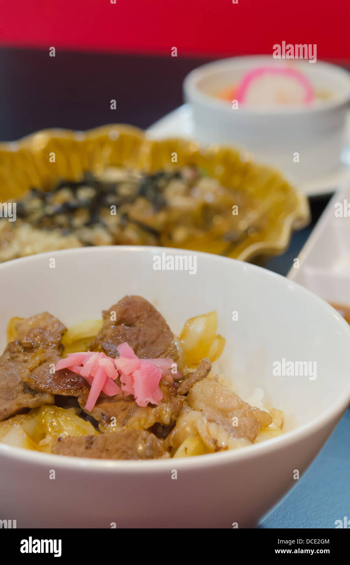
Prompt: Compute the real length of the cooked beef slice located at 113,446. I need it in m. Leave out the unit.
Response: 0.045

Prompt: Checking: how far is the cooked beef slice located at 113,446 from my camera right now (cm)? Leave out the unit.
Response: 35.6

